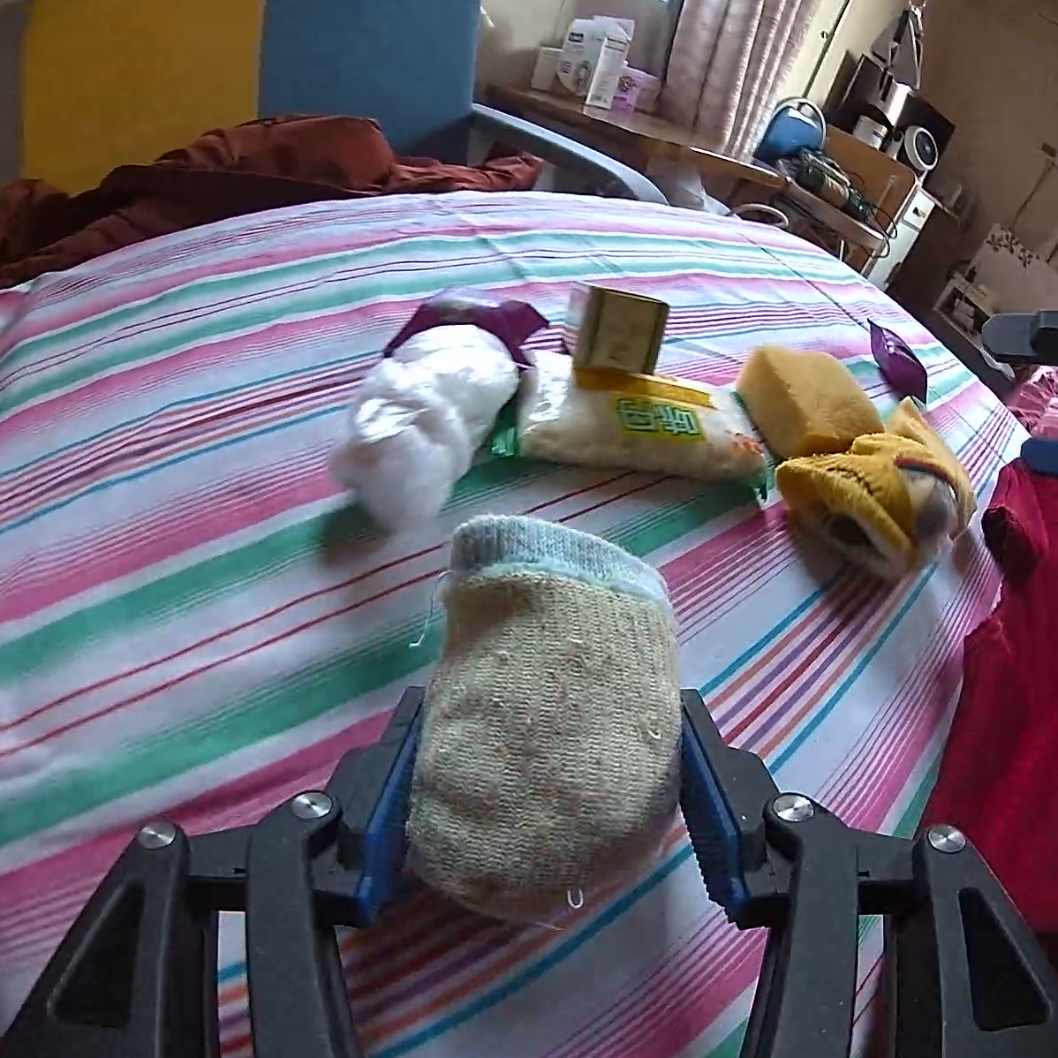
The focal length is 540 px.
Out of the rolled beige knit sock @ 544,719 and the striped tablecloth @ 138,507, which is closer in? The rolled beige knit sock
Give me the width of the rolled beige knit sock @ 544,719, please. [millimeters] 50 mm
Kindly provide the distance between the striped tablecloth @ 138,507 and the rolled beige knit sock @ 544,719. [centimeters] 14.4 cm
